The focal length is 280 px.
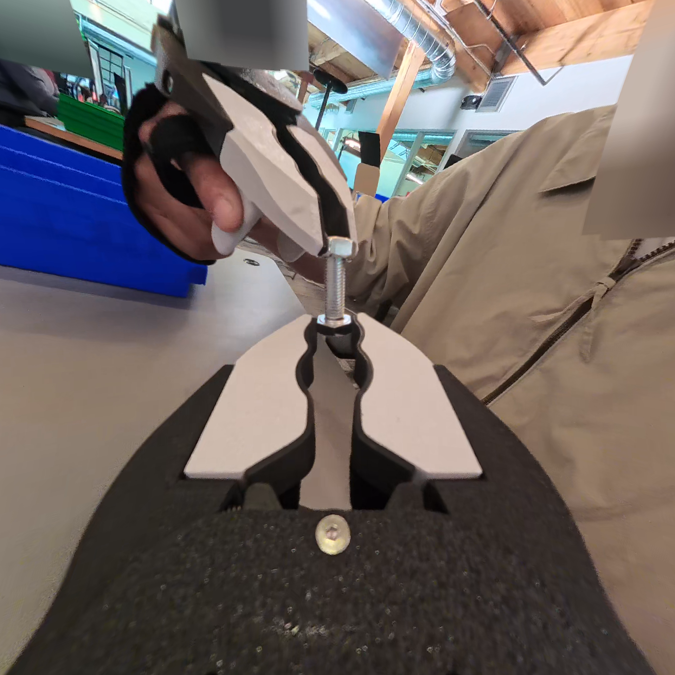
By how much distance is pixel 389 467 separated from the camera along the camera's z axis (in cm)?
6.7

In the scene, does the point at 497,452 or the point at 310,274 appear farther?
the point at 310,274

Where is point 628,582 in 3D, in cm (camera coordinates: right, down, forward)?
(19.4, 16.4, 18.9)

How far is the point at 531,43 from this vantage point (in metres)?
3.29

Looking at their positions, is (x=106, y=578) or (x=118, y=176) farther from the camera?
(x=118, y=176)

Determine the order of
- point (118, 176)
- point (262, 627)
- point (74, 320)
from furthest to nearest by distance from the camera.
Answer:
point (118, 176) → point (74, 320) → point (262, 627)

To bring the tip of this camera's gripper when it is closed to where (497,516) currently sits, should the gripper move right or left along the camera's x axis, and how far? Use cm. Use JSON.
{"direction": "right", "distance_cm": 3.2}

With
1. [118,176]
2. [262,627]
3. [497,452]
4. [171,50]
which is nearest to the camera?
[262,627]

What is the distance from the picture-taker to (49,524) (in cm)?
14.2

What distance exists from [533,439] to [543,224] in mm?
213

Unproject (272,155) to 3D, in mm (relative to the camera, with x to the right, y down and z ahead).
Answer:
(-26, -73, 114)

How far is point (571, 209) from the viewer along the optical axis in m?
0.28

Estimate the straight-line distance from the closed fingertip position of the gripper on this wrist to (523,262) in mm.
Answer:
253

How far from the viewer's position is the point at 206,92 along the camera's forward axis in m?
0.11

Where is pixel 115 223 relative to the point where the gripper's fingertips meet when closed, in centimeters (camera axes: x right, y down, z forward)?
(-23.3, -11.1, 15.5)

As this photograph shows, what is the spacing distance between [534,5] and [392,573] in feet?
16.40

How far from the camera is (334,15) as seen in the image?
122.71 inches

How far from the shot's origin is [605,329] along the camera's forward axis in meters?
0.23

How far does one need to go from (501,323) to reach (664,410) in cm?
12.9

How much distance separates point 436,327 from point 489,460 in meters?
0.29

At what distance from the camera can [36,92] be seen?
129.7 centimetres

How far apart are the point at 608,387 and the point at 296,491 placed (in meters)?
0.25

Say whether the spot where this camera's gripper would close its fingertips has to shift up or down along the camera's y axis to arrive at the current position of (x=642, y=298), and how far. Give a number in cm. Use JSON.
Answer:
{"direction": "up", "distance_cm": 2.1}

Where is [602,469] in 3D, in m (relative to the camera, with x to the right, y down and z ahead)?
(0.199, 0.099, 0.212)

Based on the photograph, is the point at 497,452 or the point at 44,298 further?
the point at 44,298

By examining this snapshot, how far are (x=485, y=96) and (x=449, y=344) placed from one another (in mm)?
4988

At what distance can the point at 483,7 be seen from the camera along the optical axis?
2757 mm
